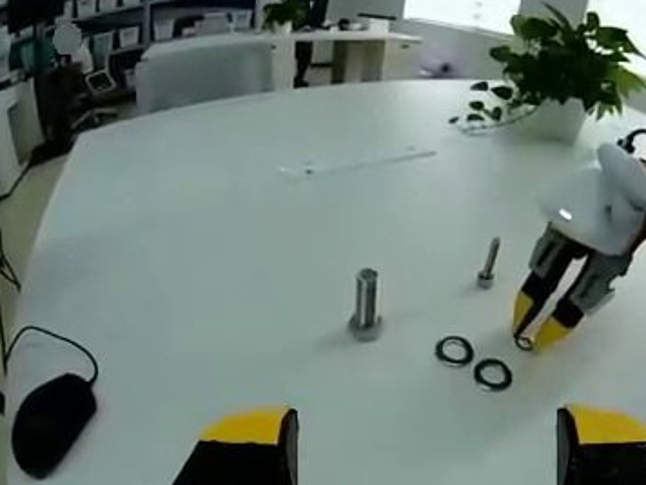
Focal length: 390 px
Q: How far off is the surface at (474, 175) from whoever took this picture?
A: 648 mm
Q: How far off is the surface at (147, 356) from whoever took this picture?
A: 336 mm
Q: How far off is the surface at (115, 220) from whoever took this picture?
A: 536 mm
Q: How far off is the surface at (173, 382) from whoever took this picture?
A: 314 mm
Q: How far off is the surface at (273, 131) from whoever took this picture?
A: 830 mm
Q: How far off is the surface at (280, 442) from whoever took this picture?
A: 91 mm
